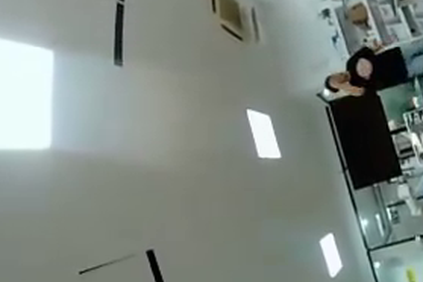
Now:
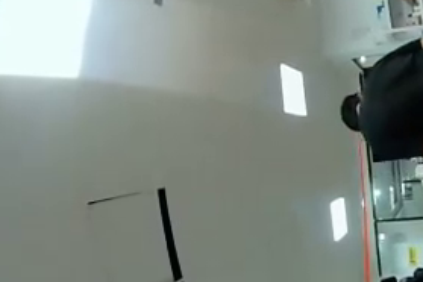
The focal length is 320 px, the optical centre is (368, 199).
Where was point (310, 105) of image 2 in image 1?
[282, 146]
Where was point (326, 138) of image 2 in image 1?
[304, 176]
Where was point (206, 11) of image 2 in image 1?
[167, 67]
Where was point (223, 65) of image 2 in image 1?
[191, 119]
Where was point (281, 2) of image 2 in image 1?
[237, 48]
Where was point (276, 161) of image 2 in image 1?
[259, 207]
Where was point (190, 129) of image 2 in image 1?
[168, 187]
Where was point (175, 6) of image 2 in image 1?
[135, 66]
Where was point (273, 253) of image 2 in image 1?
out of view
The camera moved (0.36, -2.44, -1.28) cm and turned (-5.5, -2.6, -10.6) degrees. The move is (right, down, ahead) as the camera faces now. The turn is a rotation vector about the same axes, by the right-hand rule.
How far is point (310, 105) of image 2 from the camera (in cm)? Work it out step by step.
Match in image 1: (282, 146)
Lens distortion: too large to triangulate
Depth ≈ 404.2 cm
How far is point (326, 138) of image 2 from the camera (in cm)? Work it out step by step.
Match in image 1: (304, 176)
Lens distortion: small
Without the rotation = (304, 176) rotated by (5.5, 2.6, 10.6) degrees = (326, 135)
Parallax in y = 135 − 138 = -3 px, too small to triangulate
Depth ≈ 454.0 cm
